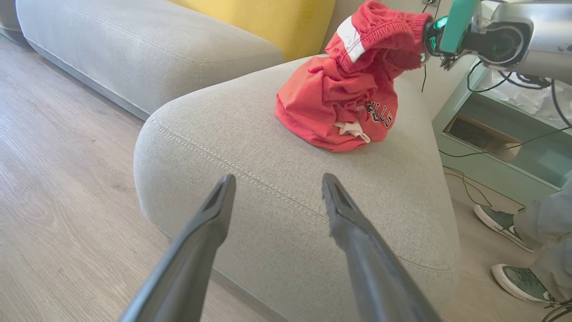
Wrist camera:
**How far off is the red garment located at (x=375, y=36) from whoever took this picture, in centimetres? Leave out the unit.**
25.8

**How far off is the seat located at (x=214, y=120) from whoever took this picture, in centimetres? Leave out the unit.**
35.2

**How far off is the spot at (x=174, y=193) from whoever took this picture, in centimetres? Leave out the unit.**
34.5

